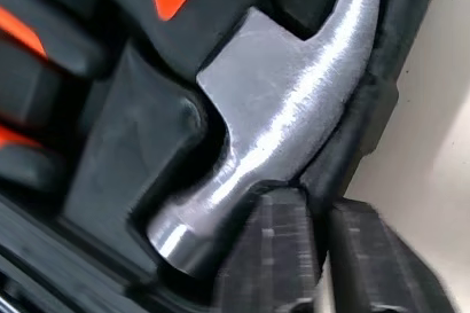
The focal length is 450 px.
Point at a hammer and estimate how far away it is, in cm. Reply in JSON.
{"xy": [280, 88], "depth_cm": 10.6}
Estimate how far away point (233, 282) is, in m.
0.069
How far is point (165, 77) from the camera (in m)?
0.114
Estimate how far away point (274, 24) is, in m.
0.107
